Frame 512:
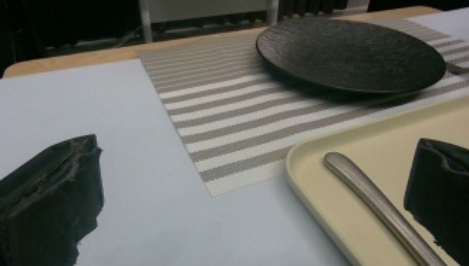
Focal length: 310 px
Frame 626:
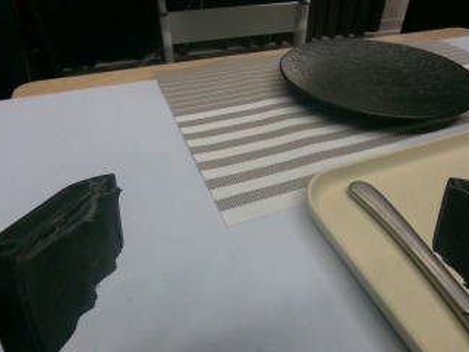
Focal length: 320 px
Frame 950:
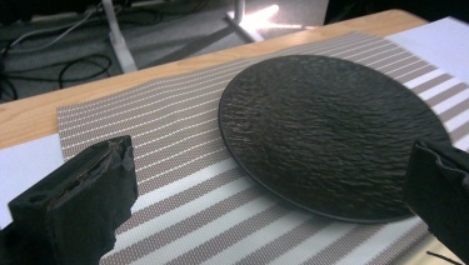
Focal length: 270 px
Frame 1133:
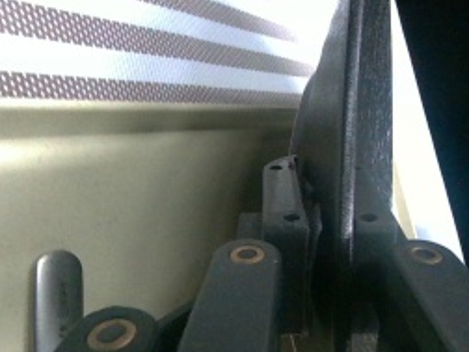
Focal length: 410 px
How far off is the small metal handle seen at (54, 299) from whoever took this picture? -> Roughly 11.0 cm.
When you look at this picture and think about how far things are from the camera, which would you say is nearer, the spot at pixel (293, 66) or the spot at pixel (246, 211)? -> The spot at pixel (246, 211) is closest.
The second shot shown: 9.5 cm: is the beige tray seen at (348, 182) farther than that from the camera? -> yes
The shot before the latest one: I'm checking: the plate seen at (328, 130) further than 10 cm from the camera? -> yes
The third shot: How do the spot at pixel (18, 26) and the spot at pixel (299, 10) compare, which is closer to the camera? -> The spot at pixel (18, 26) is closer to the camera.
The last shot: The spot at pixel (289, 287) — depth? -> Close to 8.1 cm.
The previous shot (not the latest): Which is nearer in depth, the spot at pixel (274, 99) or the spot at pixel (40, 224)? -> The spot at pixel (40, 224) is closer to the camera.
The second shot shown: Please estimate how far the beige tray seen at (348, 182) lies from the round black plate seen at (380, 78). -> I'd say 19.6 cm.
